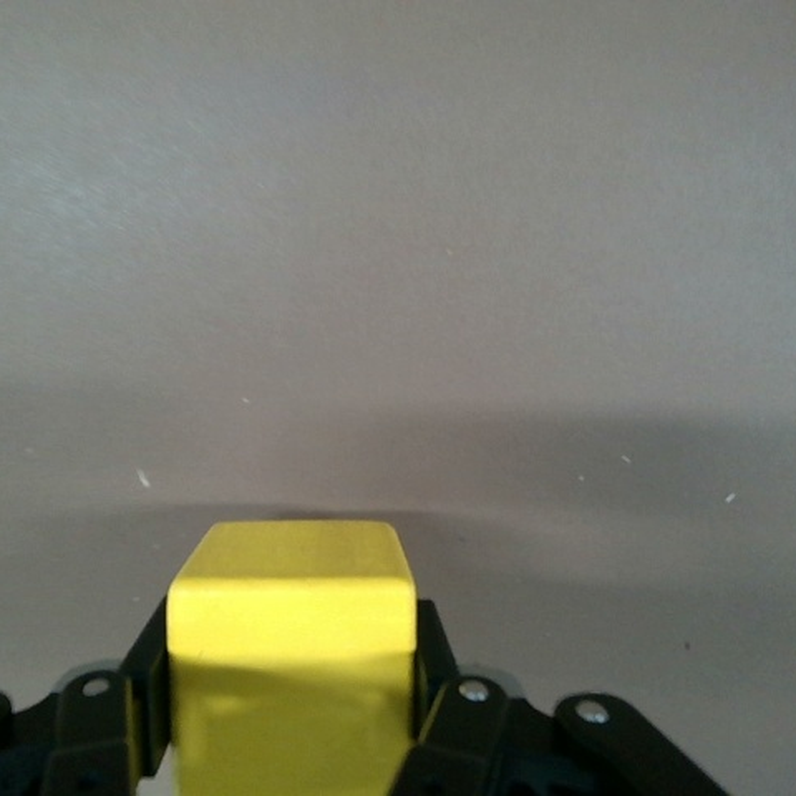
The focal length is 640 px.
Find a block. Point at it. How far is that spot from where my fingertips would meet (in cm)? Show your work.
Where the fingertips would meet: at (303, 634), depth ≈ 16.4 cm
Block: at (292, 614), depth ≈ 13.0 cm
Forward = object depth − fingertip depth = 13.0 − 16.4 = -3.4 cm
Right of the fingertips ≈ 0.0 cm
Down from the fingertips ≈ -1.6 cm
Distance = √(forward² + right² + down²) = √((-3.4)² + 0.0² + (-1.6)²) = 3.8 cm
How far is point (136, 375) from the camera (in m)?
0.206
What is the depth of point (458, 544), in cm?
21.1
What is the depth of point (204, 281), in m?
0.200
